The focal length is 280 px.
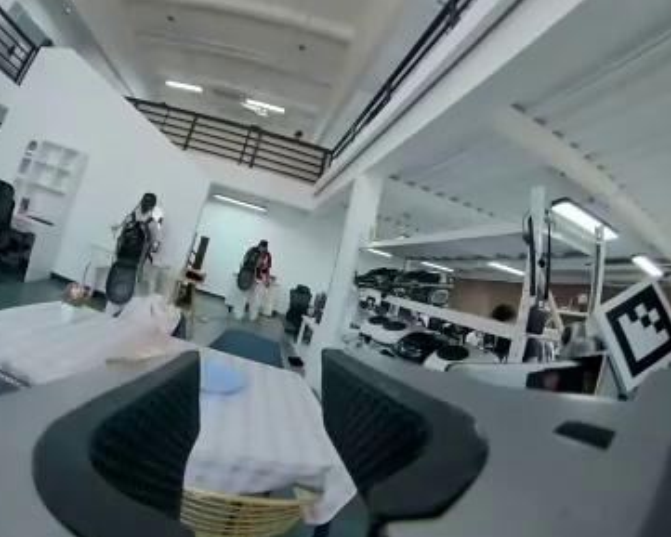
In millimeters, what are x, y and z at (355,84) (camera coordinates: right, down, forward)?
(561, -3534, 4856)

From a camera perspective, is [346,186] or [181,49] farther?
[181,49]

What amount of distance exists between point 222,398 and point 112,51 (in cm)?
777.4

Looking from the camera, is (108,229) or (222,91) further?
(222,91)

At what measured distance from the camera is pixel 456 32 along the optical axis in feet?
4.596

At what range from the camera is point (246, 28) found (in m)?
4.614

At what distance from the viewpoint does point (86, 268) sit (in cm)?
251.6

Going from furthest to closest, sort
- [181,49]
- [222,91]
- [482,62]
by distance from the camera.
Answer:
1. [222,91]
2. [181,49]
3. [482,62]

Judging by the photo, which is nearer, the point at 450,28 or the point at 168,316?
the point at 168,316

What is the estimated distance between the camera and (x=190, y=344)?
108.8 centimetres

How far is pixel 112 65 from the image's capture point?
13.600 feet

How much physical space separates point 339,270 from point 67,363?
2550mm

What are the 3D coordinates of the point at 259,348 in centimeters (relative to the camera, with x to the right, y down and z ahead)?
(-34.7, 38.9, 130.0)

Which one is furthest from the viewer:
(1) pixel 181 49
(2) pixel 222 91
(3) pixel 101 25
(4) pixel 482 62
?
(2) pixel 222 91

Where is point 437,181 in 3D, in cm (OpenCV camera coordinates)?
(129.0, -103.1, 339.9)

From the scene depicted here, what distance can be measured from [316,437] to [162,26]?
8204 mm

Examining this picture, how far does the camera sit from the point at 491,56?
124.6 cm

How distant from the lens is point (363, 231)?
2.882 m

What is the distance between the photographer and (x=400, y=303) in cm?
195.8

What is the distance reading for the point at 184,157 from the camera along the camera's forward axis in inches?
123.51

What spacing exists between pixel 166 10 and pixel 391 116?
626.2 centimetres

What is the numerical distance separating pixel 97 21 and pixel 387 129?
6.500 metres

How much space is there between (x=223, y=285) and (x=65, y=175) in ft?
11.945
